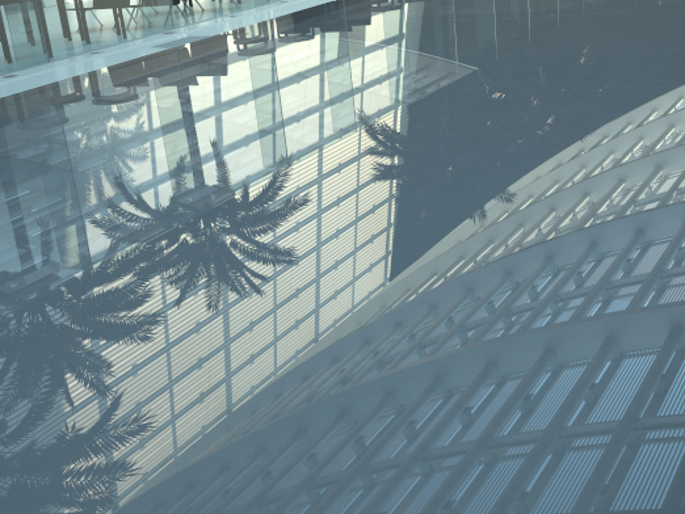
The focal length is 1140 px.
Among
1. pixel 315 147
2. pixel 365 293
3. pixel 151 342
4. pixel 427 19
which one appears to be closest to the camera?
pixel 151 342

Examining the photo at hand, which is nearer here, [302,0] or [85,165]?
[85,165]

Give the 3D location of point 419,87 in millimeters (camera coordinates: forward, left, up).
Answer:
(10876, -715, 1542)

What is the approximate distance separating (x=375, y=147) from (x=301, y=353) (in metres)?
3.95

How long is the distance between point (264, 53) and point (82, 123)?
396 centimetres

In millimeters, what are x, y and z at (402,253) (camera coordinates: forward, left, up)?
(6019, -313, 12)

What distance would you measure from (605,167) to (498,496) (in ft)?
13.8

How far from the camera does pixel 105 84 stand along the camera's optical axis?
515 inches

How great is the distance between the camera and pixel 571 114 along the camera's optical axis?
29.5 ft

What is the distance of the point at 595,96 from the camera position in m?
9.60

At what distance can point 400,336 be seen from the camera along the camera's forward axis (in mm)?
4892

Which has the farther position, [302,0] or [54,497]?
[302,0]

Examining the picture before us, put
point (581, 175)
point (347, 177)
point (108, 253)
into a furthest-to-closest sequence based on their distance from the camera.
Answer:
point (347, 177)
point (581, 175)
point (108, 253)

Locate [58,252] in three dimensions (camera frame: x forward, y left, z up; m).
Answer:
(6.73, 1.63, 0.01)

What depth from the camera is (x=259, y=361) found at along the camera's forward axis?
4787 mm

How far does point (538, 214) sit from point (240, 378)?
2.48m

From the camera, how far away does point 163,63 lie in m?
14.3

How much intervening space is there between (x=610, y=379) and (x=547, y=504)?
3.13ft

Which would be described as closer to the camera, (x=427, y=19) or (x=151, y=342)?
(x=151, y=342)

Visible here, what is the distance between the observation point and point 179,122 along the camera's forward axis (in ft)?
34.0

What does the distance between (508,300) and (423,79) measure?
21.0ft

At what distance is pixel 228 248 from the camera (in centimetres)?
644

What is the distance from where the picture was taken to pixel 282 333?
5.07 m
